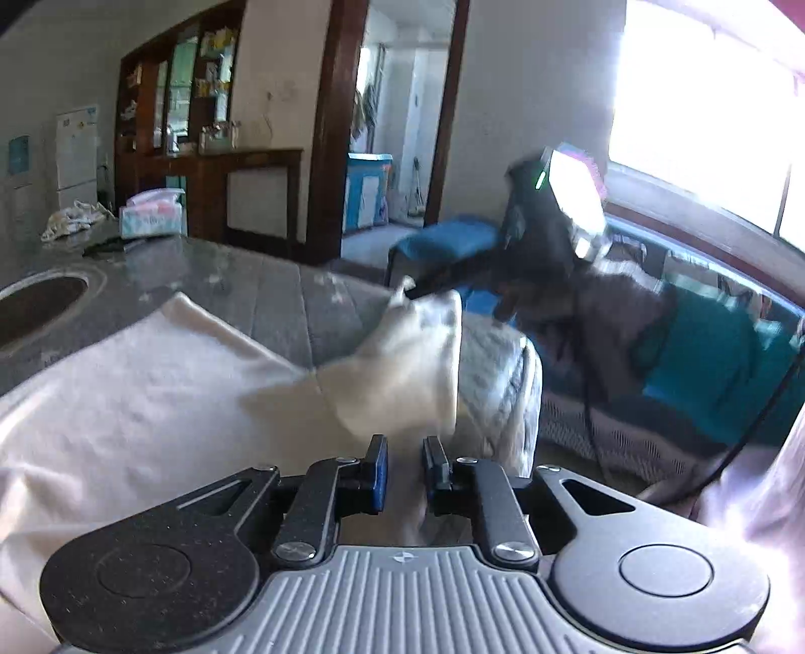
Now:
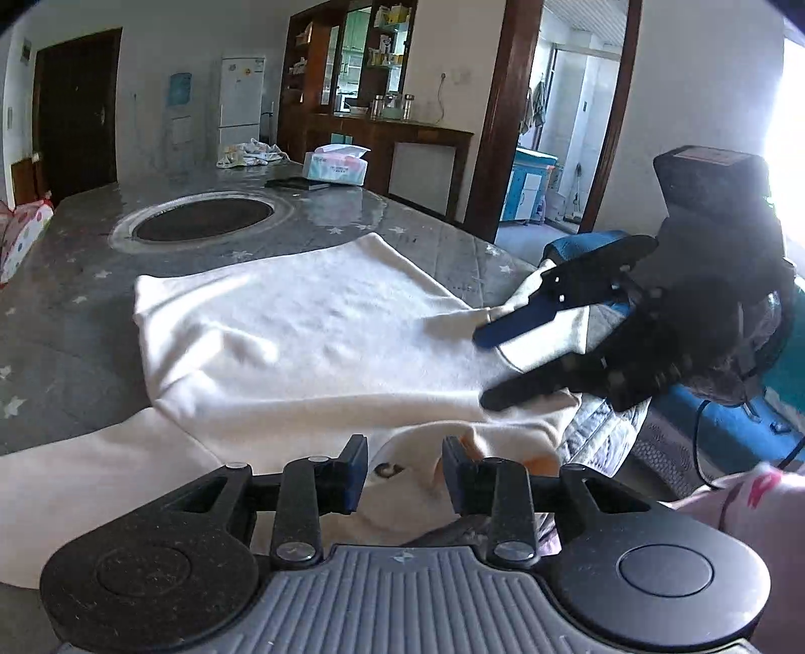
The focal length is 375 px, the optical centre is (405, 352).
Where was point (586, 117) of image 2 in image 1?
[419, 111]
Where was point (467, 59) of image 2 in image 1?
[292, 74]
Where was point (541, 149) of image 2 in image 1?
[375, 150]
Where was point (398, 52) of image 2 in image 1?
[224, 78]
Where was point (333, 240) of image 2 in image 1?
[141, 312]
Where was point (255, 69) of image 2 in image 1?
[88, 120]
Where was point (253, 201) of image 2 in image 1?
[68, 279]
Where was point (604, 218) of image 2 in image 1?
[447, 206]
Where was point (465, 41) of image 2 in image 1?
[289, 55]
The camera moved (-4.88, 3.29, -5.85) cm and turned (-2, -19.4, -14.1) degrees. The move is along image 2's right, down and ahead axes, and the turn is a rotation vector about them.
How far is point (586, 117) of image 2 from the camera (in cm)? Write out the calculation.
Same point in image 1: (419, 111)
Lens distortion: too large to triangulate
Depth ≈ 318.6 cm
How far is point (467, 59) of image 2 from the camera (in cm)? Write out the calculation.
Same point in image 1: (292, 74)
Lens distortion: too large to triangulate
Depth ≈ 185.6 cm
